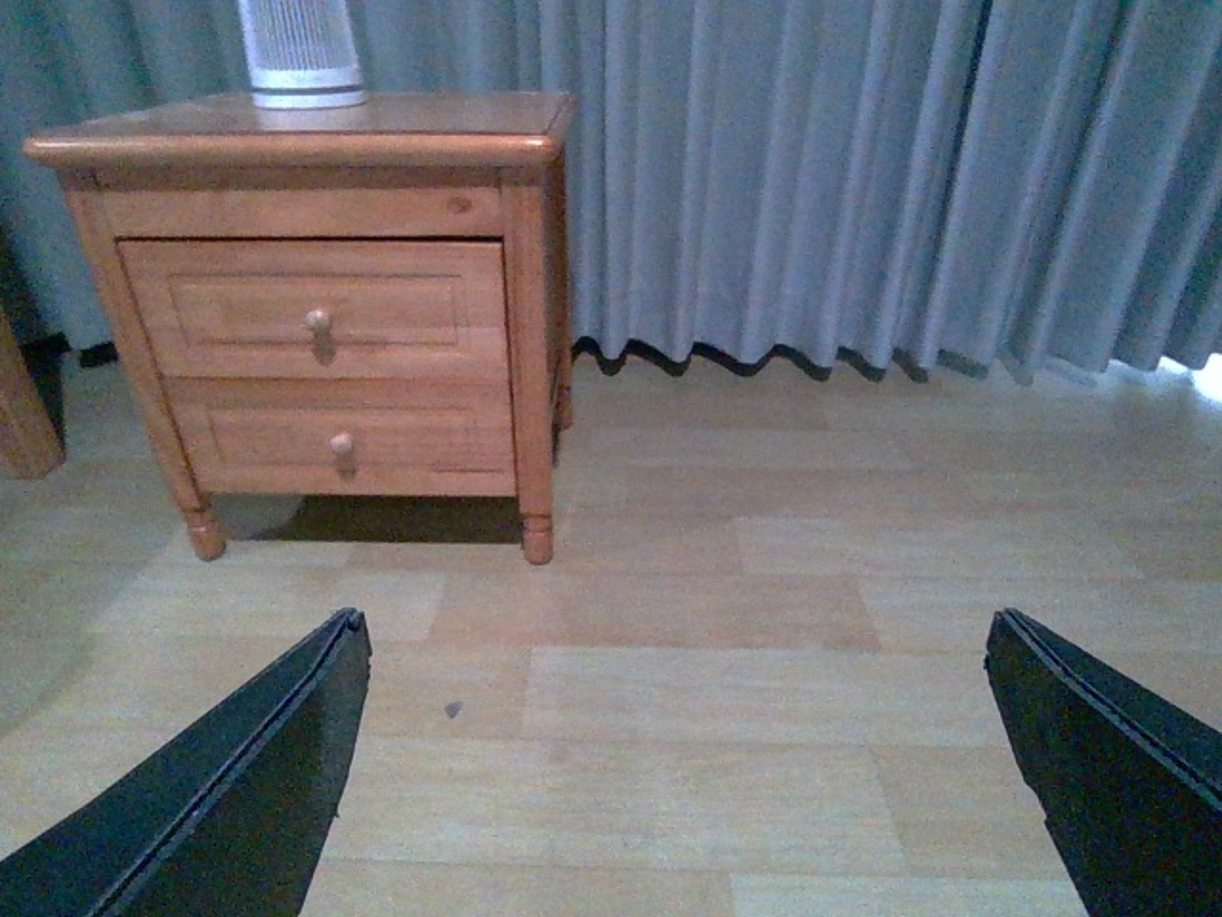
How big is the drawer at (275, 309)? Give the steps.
Physical span ≈ 37.3 cm
Edges: (141, 307), (505, 314)
Apparent span = sqrt((505 - 141)^2 + (314 - 307)^2) = 364 px
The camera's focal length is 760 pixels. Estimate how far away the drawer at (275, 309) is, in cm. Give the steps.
Distance from the camera = focal length * physical span / apparent span = 760 * 37.3 / 364 = 77.9 cm
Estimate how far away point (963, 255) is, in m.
1.176
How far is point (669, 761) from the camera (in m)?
0.711
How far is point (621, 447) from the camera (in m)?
1.225
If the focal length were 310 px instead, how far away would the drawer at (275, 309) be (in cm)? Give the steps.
Distance from the camera = focal length * physical span / apparent span = 310 * 37.3 / 364 = 31.8 cm
